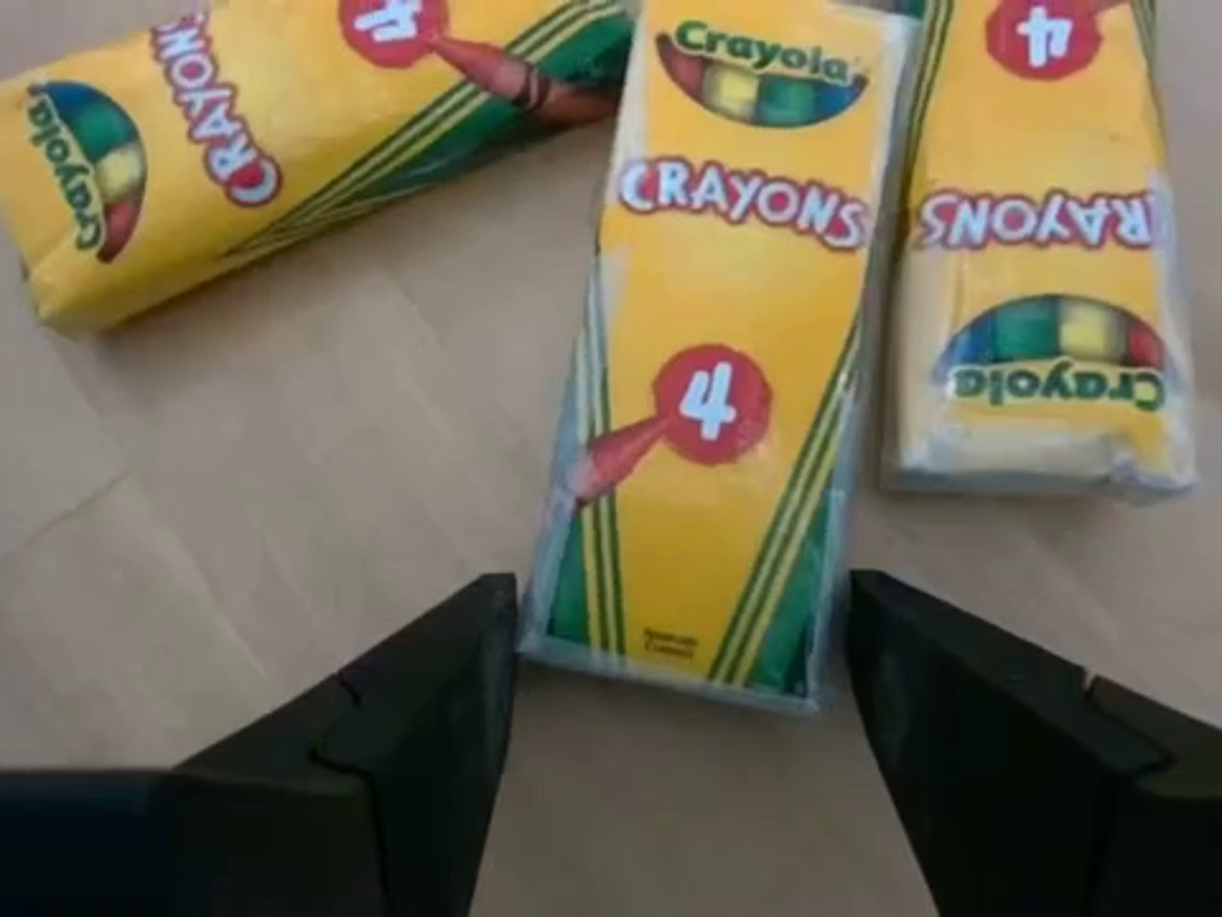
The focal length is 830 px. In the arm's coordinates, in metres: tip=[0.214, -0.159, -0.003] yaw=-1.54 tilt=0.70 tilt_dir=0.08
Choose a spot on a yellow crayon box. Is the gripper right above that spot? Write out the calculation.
Yellow crayon box: at (1039, 345)
Where the gripper would land: (679, 602)
Error right in the image ≈ 0.042 m
Error up in the image ≈ 0.027 m
Image right, in the arm's axes = (cos(yaw), sin(yaw)) = (cos(-1.54), sin(-1.54)) = (0.031, -1.000)
Image up, in the arm's axes = (-sin(yaw), cos(yaw)) = (1.000, 0.031)
Move = error right × image right + error up × image up = 0.042 × (0.031, -1.000) + 0.027 × (1.000, 0.031) = (0.028, -0.041) m
Target = tip + move = (0.214, -0.159) + (0.028, -0.041) = (0.242, -0.200) m
Distance to move = √(0.028² + (-0.041)²) = 0.050 m
Lined up (within 0.02 m)? 0.050 ≥ 0.02, so no
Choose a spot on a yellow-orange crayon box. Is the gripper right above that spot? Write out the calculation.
Yellow-orange crayon box: at (711, 419)
Where the gripper would land: (679, 602)
Error right in the image ≈ 0.003 m
Error up in the image ≈ 0.018 m
Image right, in the arm's axes = (cos(yaw), sin(yaw)) = (cos(-1.54), sin(-1.54)) = (0.031, -1.000)
Image up, in the arm's axes = (-sin(yaw), cos(yaw)) = (1.000, 0.031)
Move = error right × image right + error up × image up = 0.003 × (0.031, -1.000) + 0.018 × (1.000, 0.031) = (0.018, -0.002) m
Target = tip + move = (0.214, -0.159) + (0.018, -0.002) = (0.232, -0.161) m
Distance to move = √(0.018² + (-0.002)²) = 0.018 m
Lined up (within 0.02 m)? 0.018 < 0.02, so yes
